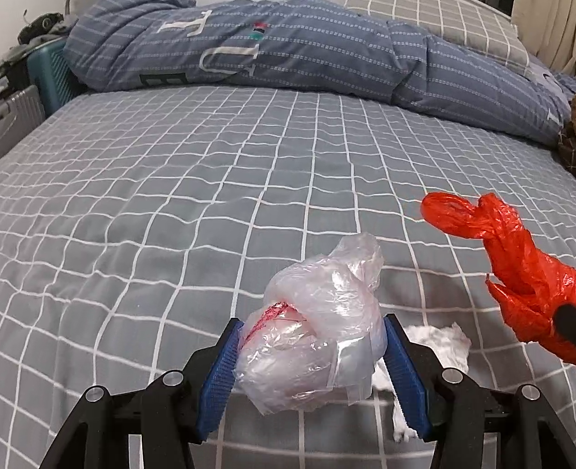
<question>how far away is the spot at pixel <216, 184> from the camera in this shot
(in meters)</question>
<answer>0.312</answer>
<question>Would the spot at pixel <315, 371> be farther from the viewpoint than the spot at pixel <342, 143>?</question>
<answer>no</answer>
<question>Based on this photo, what's the distance between the spot at pixel <315, 371> and the spot at pixel <153, 55> in meters?</question>
<answer>0.824</answer>
<question>Which is nearest the camera out of the spot at pixel <316, 280> and the spot at pixel <243, 32>?</question>
<answer>spot at pixel <316, 280></answer>
